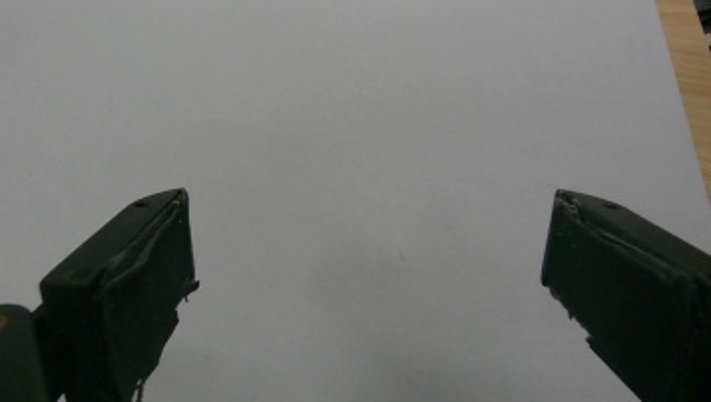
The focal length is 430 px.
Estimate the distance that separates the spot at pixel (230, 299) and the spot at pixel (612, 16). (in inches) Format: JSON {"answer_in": 10.4}
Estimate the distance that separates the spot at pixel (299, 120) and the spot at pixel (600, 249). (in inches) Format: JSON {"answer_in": 5.4}
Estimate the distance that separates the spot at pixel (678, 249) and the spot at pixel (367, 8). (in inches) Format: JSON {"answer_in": 8.2}
